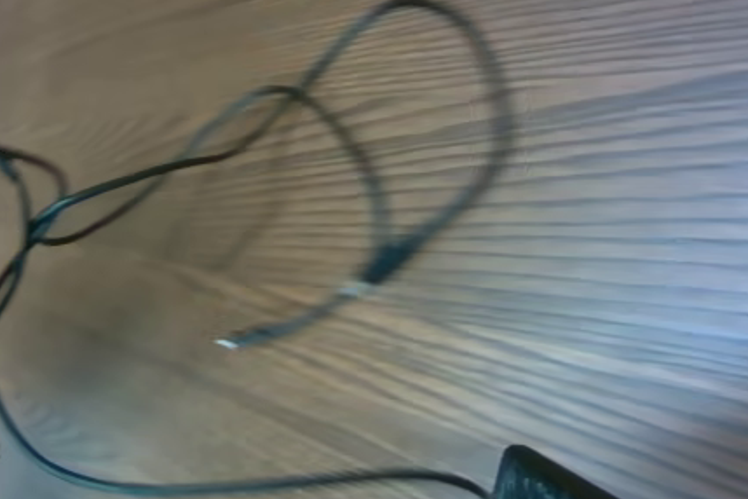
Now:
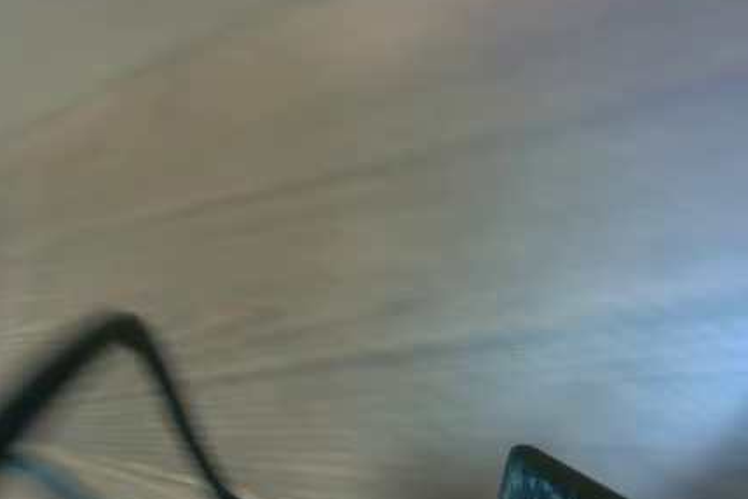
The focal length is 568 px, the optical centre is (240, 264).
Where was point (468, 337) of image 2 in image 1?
[437, 132]
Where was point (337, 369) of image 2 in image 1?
[314, 163]
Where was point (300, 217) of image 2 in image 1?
[301, 13]
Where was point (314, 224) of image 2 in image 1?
[313, 20]
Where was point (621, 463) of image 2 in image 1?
[549, 247]
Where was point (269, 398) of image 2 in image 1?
[251, 191]
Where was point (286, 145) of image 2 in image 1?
out of view
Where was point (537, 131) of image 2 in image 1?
out of view
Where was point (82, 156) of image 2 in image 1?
out of view
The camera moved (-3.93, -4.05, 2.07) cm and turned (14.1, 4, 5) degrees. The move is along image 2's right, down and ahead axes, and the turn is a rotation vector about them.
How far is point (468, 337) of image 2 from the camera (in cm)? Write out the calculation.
Same point in image 1: (437, 132)
Lens distortion: small
Without the rotation = (437, 132) rotated by (-14.1, -4, -5) degrees = (383, 261)
Shift in x = 383 - 468 = -85 px
Pixels from centre = 383 - 240 = 143 px
Depth = (focal length * move right - pixels from centre * move ahead) / shift = (568 * (-3.93) - 143 * 2.07) / (-85) = (-2232.24 - 296.01) / (-85) = -2528.25 / (-85) = 29.7 cm
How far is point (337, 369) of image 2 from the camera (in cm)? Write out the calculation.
Same point in image 1: (314, 163)
Lens distortion: small
Without the rotation = (314, 163) rotated by (-14.1, -4, -5) degrees = (270, 300)
Shift in y = 300 - 369 = -69 px
Pixels from centre = 300 - 264 = 36 px
Depth = (focal length * move down - pixels from centre * move ahead) / shift = (568 * (-4.05) - 36 * 2.07) / (-69) = (-2300.4 - 74.52) / (-69) = -2374.92 / (-69) = 34.4 cm
